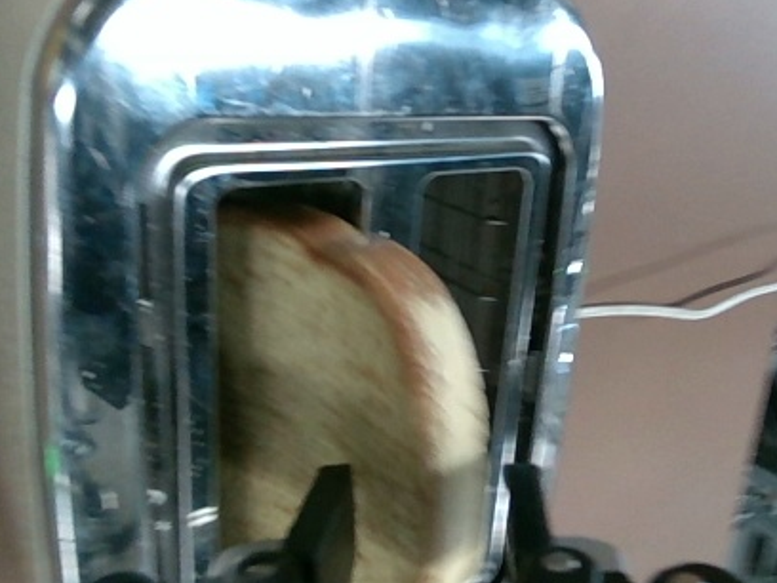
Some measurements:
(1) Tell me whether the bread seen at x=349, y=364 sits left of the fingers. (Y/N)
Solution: Y
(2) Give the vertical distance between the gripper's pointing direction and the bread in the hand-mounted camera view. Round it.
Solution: 3 cm up.
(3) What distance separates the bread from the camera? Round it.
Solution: About 16 cm from the camera.
